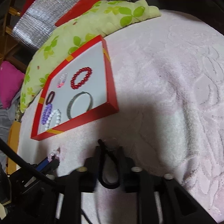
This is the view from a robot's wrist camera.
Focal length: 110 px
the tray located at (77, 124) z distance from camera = 174 mm.
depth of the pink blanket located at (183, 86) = 121 mm.
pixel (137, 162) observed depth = 112 mm.
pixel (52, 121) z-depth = 240 mm.
